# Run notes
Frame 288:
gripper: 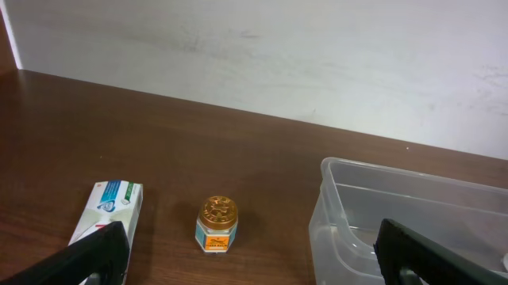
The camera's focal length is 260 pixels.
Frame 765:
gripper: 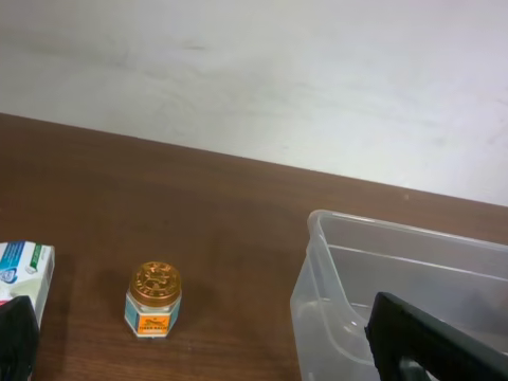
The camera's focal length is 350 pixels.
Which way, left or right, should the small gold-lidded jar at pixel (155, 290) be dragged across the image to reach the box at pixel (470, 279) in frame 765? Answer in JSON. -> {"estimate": "right"}
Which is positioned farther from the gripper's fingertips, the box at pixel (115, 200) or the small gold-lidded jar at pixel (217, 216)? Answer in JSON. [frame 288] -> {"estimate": "box"}
